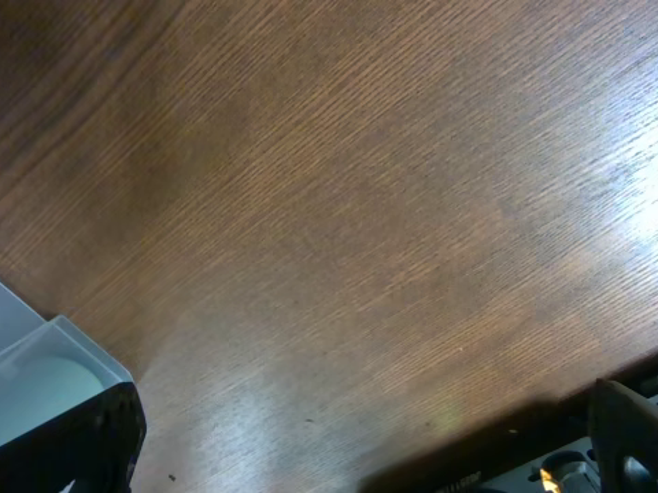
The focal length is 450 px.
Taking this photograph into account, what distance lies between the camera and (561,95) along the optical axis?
0.21 metres

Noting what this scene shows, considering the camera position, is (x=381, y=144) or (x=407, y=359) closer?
(x=381, y=144)

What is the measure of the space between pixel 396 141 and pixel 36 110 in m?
0.20

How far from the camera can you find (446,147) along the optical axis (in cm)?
22.5

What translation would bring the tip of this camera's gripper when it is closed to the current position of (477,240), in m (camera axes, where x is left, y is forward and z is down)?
(-0.077, 0.148, -0.038)

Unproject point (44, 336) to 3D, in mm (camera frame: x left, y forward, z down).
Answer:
(192, 312, 61)

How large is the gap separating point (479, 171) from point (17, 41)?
246mm

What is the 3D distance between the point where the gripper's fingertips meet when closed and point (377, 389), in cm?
21.0

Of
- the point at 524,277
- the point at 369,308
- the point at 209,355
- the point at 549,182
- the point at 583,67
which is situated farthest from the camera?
the point at 209,355

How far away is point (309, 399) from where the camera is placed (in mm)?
305

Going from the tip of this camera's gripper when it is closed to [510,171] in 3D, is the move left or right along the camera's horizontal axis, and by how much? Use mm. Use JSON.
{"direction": "right", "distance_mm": 89}

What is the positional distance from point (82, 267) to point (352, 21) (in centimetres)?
21.8

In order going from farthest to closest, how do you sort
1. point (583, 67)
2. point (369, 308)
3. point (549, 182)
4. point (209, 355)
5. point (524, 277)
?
point (209, 355) > point (369, 308) > point (524, 277) > point (549, 182) > point (583, 67)

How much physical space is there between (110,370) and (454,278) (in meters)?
0.24

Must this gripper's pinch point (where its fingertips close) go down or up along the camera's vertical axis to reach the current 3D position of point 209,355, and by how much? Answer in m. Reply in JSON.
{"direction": "down", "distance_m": 0.038}

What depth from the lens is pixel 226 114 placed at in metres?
0.23

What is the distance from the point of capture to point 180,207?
26.0cm

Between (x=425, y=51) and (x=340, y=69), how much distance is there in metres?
0.04

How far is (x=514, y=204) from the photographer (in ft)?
0.76

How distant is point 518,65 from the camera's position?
0.20 m

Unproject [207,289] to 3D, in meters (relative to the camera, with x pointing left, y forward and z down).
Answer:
(0.074, 0.280, 0.027)

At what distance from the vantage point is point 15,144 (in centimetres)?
25.8

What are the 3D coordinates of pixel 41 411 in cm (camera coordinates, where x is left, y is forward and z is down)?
(21.3, 34.3, 12.3)

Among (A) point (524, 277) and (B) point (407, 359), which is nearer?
(A) point (524, 277)

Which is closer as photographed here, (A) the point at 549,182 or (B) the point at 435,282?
(A) the point at 549,182

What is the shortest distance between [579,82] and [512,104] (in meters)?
0.03

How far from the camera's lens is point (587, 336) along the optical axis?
257 mm
